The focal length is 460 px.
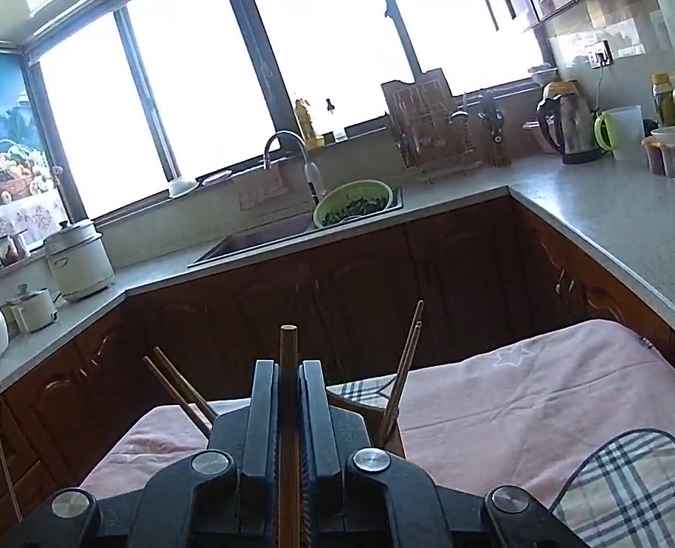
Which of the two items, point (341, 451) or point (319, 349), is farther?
point (319, 349)

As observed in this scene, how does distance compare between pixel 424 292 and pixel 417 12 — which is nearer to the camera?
pixel 424 292

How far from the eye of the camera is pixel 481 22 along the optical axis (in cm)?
174.3

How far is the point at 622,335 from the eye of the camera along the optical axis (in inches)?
19.11

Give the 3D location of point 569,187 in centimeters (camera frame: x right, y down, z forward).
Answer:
(57.0, -20.1, 99.2)

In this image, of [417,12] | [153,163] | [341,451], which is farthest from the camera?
[153,163]

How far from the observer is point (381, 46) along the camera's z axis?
1.806 meters

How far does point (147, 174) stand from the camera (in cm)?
204.5

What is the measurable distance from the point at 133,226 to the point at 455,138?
1498 millimetres

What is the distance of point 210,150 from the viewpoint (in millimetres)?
1998

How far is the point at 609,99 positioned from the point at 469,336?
0.936 m

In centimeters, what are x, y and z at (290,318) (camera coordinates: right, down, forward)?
(-15.1, 14.3, 145.7)

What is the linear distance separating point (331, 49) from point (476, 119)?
0.701m

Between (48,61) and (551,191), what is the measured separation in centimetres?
239.8

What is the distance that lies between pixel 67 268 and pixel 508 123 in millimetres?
1808

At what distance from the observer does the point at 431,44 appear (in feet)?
5.905

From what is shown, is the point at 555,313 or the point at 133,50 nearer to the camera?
the point at 555,313

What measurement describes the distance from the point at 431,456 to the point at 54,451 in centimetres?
107.5

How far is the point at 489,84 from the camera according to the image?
1814 mm

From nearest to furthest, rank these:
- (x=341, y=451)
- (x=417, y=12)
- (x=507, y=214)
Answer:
1. (x=341, y=451)
2. (x=507, y=214)
3. (x=417, y=12)

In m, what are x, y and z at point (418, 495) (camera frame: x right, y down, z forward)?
(0.015, 0.038, 0.071)

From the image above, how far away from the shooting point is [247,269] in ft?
4.658

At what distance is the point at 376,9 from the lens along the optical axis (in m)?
1.756
